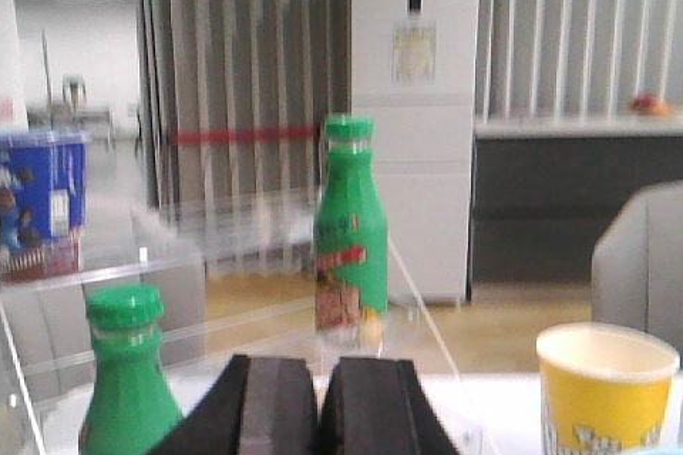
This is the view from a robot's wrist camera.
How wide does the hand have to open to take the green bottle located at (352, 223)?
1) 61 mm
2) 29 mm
1) 61 mm
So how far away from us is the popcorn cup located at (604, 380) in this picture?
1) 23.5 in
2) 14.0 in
1) 23.5 in
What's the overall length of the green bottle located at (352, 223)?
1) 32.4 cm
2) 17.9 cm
2) 17.9 cm
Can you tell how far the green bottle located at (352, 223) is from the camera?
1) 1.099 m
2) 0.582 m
2) 0.582 m
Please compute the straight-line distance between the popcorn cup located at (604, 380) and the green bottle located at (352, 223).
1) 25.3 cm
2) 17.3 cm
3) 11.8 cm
1) 25.3 cm
